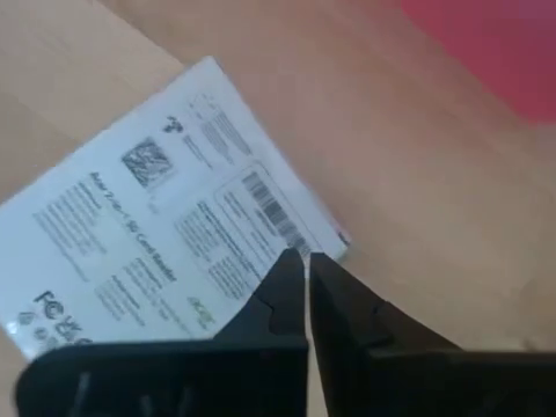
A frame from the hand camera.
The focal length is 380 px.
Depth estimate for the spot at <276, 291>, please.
76 mm
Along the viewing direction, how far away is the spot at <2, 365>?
145 mm
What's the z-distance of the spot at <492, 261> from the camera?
153 mm
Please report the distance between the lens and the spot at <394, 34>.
143 mm
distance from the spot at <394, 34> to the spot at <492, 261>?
99 mm
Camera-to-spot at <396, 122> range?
146 mm
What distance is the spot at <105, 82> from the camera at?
139 mm
